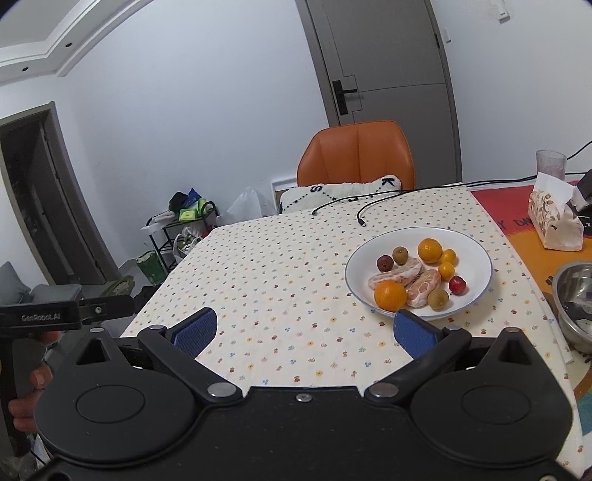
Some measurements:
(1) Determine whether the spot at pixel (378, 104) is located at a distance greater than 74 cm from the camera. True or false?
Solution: True
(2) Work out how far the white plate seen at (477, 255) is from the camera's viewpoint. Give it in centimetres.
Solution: Approximately 33.6 cm
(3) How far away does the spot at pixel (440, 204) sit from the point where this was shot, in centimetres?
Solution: Approximately 56.8 cm
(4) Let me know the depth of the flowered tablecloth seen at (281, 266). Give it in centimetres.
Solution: Approximately 50.8 cm
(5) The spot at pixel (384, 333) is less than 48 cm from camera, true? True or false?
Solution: True
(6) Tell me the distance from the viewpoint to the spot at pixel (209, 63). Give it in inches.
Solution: Approximately 61.8 in
